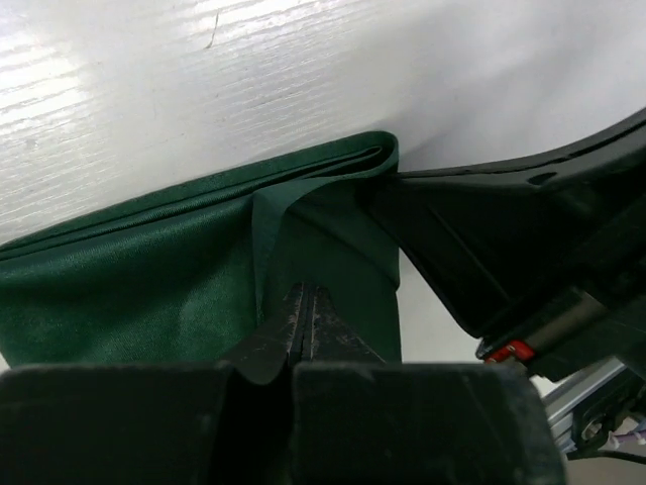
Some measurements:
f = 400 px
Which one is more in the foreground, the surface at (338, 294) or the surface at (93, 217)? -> The nearer one is the surface at (93, 217).
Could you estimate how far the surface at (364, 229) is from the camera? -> The surface at (364, 229) sits about 19.2 centimetres away.
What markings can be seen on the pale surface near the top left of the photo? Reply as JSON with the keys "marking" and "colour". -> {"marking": "a short, thin, curved line", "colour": "dark"}
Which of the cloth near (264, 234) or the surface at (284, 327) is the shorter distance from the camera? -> The closer one is the surface at (284, 327).
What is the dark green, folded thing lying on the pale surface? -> It is a folded piece of dark green cloth.
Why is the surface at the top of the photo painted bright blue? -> It isn't blue; that surface is white or pale grey.
